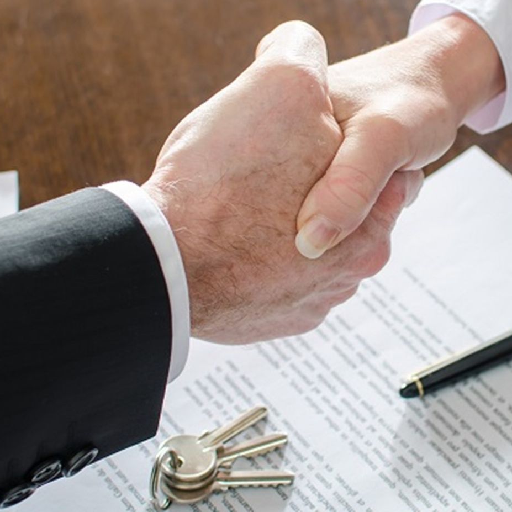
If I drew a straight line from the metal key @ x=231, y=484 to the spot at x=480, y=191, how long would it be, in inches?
From the metal key @ x=231, y=484 to the spot at x=480, y=191 it is 8.4 in.
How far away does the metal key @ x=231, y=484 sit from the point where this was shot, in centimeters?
The distance between the lens and the metal key @ x=231, y=484 is 66.9 cm.
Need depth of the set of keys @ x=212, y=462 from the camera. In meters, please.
Along the camera's viewing axis, the set of keys @ x=212, y=462 is 0.669 m out.
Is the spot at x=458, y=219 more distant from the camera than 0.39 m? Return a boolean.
true
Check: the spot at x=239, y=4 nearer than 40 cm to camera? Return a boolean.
false
